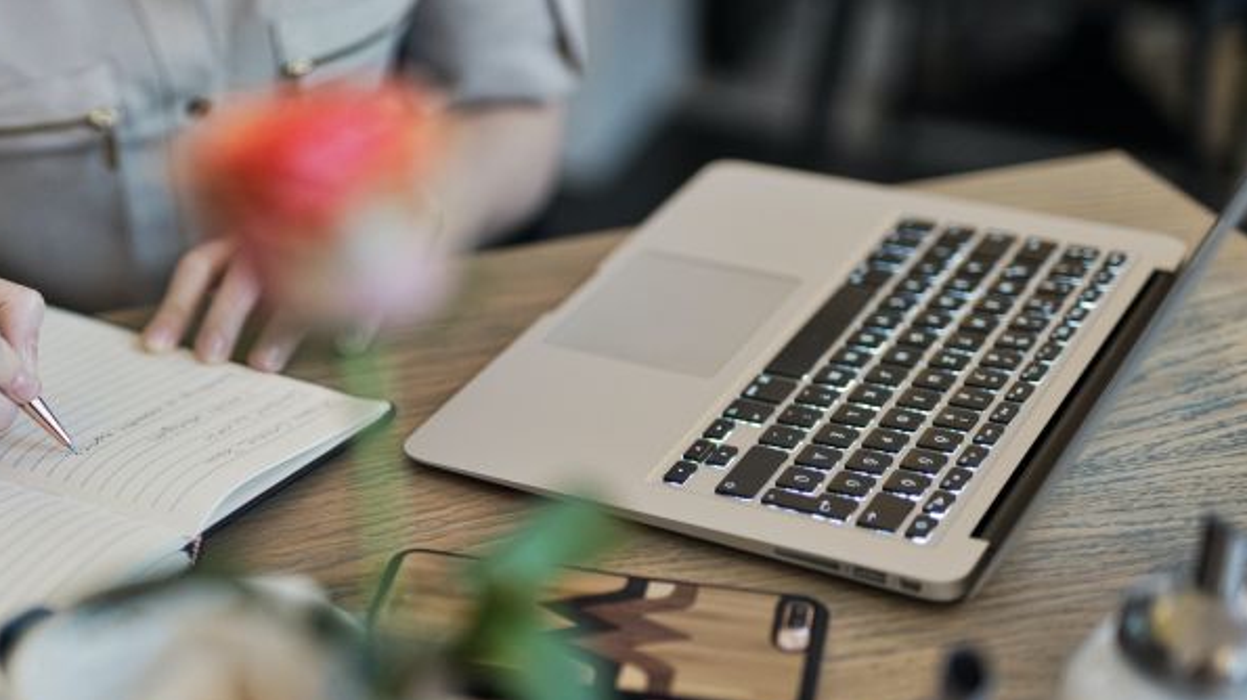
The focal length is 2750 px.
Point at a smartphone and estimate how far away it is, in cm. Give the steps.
Position in the image: (646, 642)
Opposite edges: (382, 587), (814, 675)
Size in pixels = sqrt((814 - 382)^2 + (675 - 587)^2) = 441 px
Real size: about 14.3 cm
Depth = focal length * real size / size in pixels = 2750 * 14.3 / 441 = 89.2 cm
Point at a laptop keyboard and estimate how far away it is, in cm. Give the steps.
Position in the image: (906, 378)
Opposite edges: (726, 495), (1095, 248)
Size in pixels = sqrt((1095 - 726)^2 + (495 - 248)^2) = 444 px
Real size: about 16.6 cm
Depth = focal length * real size / size in pixels = 2750 * 16.6 / 444 = 102.8 cm
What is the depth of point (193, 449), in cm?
99.9
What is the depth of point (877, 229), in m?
1.16
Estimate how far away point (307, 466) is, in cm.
100.7
